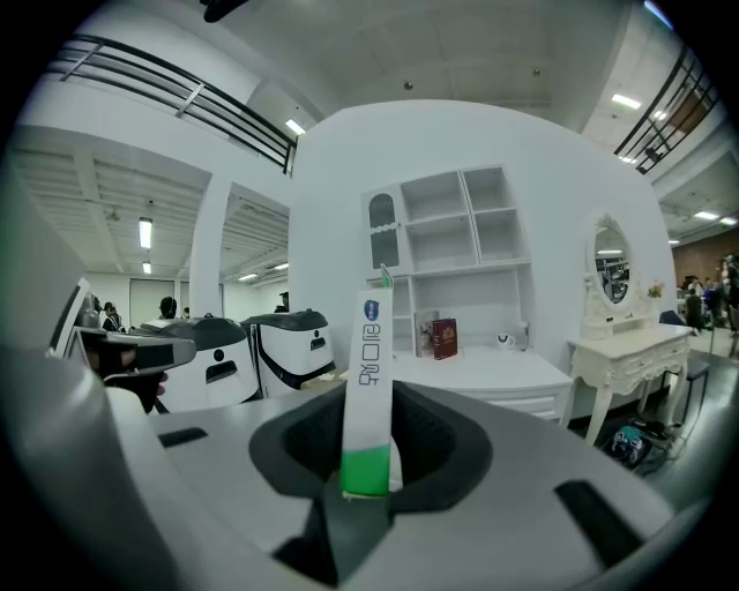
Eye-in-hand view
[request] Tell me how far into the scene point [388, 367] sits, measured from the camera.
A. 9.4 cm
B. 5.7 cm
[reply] A
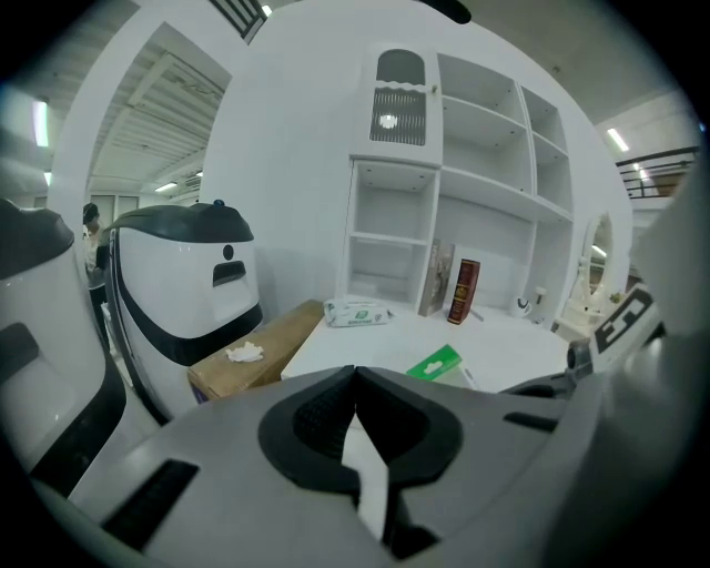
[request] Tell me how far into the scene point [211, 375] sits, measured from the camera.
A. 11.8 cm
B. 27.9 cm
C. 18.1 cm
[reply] B
